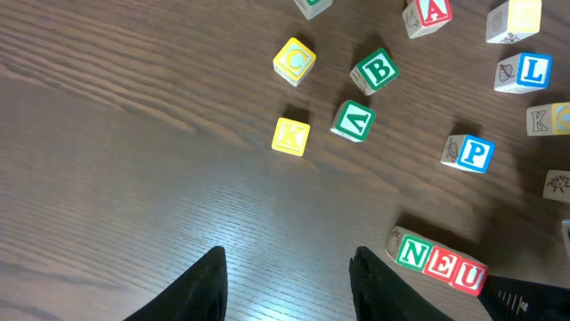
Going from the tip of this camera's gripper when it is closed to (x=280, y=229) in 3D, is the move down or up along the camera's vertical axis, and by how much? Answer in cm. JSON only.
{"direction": "down", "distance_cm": 3.8}

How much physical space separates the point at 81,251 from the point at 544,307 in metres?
0.421

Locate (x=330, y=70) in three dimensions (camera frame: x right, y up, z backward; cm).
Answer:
(4.5, 9.2, -29.5)

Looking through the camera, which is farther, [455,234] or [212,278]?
[455,234]

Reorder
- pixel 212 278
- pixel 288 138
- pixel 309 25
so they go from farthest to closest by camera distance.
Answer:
pixel 309 25
pixel 288 138
pixel 212 278

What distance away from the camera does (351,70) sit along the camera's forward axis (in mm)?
295

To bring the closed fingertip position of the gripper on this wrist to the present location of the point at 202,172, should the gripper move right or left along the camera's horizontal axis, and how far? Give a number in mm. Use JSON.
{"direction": "left", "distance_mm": 87}

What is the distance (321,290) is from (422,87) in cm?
23.7

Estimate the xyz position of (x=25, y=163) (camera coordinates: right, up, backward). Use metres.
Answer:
(-0.273, -0.003, -0.299)

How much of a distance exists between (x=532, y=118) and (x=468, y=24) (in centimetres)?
11.5

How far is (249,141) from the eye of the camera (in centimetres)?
29.9

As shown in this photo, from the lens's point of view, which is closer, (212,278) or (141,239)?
(212,278)

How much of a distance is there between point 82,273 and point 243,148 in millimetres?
219

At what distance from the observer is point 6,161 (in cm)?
29.9

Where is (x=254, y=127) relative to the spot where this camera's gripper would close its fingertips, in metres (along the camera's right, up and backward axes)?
(-0.033, 0.068, -0.203)

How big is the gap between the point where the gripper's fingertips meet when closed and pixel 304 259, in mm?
223

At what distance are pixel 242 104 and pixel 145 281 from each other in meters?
0.214

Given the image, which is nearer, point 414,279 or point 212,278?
point 212,278

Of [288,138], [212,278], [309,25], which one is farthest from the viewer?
[309,25]

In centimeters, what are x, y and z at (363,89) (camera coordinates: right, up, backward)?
(7.6, 7.0, -28.5)

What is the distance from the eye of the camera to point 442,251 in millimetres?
276

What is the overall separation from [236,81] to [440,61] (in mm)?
210

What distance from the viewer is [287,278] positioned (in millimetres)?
307

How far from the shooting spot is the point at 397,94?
11.68 inches

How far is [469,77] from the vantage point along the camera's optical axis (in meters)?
0.296

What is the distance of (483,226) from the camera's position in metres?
0.304

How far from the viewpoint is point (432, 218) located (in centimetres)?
30.4
